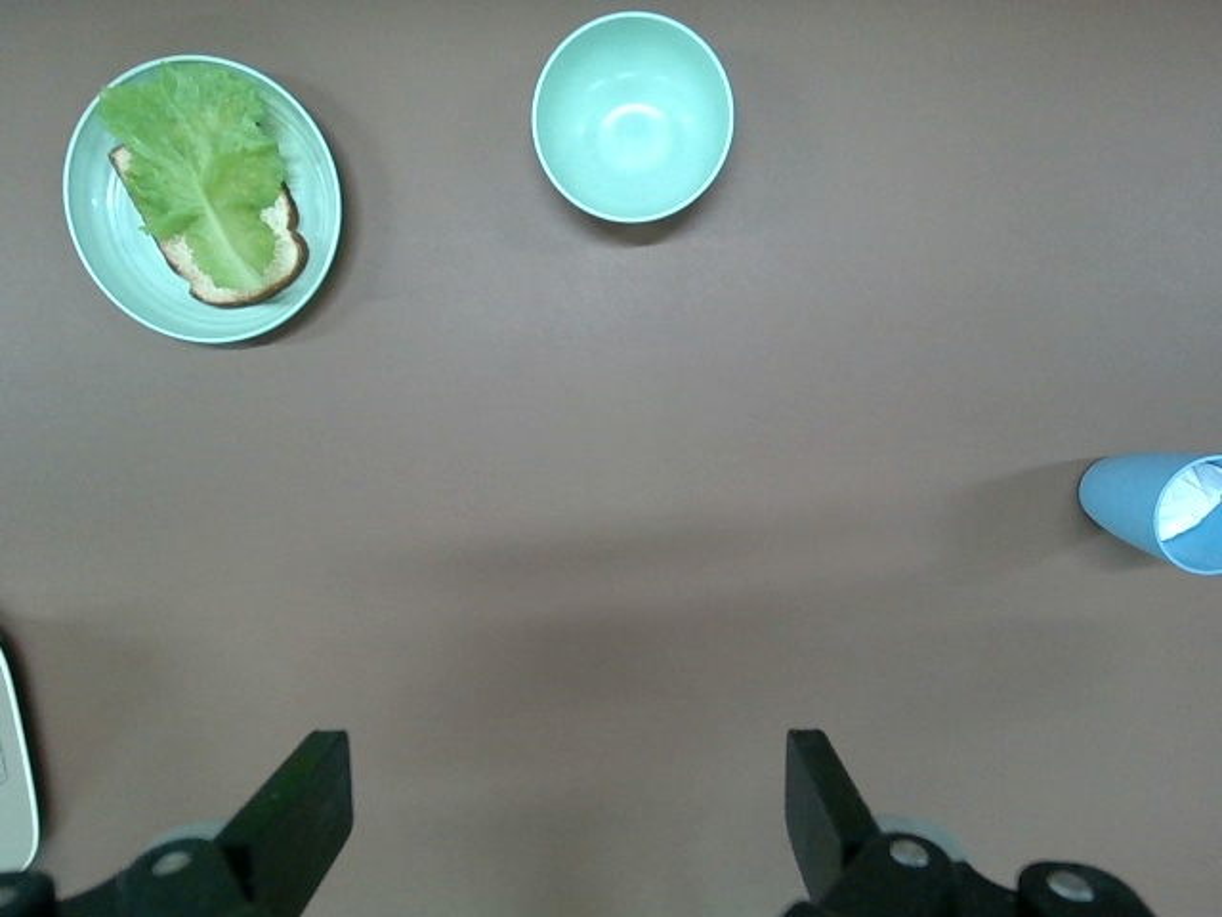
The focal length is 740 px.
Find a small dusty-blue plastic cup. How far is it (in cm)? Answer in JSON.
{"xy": [1121, 488], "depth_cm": 52.9}
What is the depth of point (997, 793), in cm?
61.5
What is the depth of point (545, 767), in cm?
61.5
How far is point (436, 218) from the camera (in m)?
0.558
